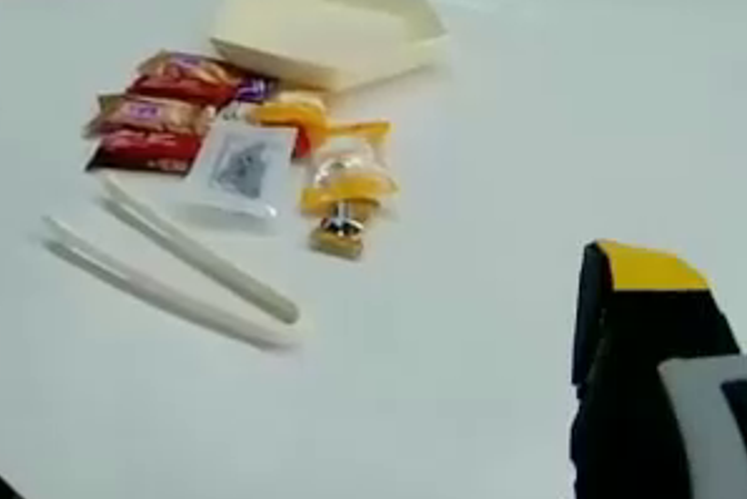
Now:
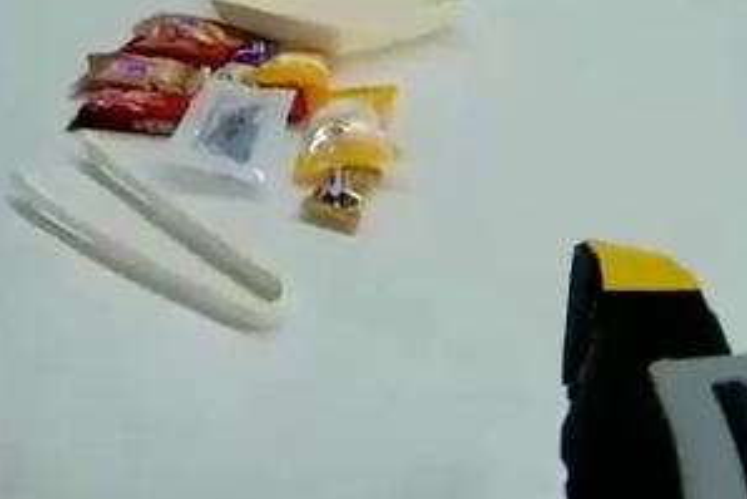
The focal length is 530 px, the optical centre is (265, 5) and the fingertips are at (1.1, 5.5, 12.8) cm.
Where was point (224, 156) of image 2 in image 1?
[237, 194]
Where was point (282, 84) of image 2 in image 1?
[283, 122]
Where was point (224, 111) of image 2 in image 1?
[232, 151]
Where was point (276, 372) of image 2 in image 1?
[294, 389]
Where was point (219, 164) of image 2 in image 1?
[233, 201]
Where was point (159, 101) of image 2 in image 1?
[171, 142]
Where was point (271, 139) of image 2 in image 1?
[278, 174]
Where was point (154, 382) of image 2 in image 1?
[190, 399]
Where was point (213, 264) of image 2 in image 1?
[234, 291]
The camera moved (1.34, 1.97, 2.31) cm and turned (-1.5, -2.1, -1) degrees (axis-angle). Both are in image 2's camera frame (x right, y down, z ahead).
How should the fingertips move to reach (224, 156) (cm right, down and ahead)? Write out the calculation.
In image 1: (237, 194)
Lens distortion: small
Corrected for the turn = (237, 194) rotated by (1.5, 2.1, 1) degrees = (253, 178)
Parallax in x = 253 - 224 = 29 px
Pixels from centre = 253 - 265 = -12 px
Depth = (focal length * move right - pixels from centre * move ahead) / parallax = (530 * 1.34 - (-12) * 2.31) / 29 = (710.2 - (-27.72)) / 29 = 737.92 / 29 = 25.4 cm
Right of the camera ~ -2.0 cm
Down from the camera ~ 7.5 cm
Offset = (right, down, depth) - fingertips = (-2.0, 7.5, 25.4) - (1.1, 5.5, 12.8) = (-3.1, 2.0, 12.6) cm
Between the fingers? no
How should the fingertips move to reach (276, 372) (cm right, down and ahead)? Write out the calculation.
In image 1: (294, 389)
Lens distortion: too large to triangulate
Depth by eye ~ 15.1 cm
Right of the camera ~ 0.4 cm
Down from the camera ~ 12.7 cm
Offset = (right, down, depth) - fingertips = (0.4, 12.7, 15.1) - (1.1, 5.5, 12.8) = (-0.7, 7.2, 2.3) cm
Between the fingers? no
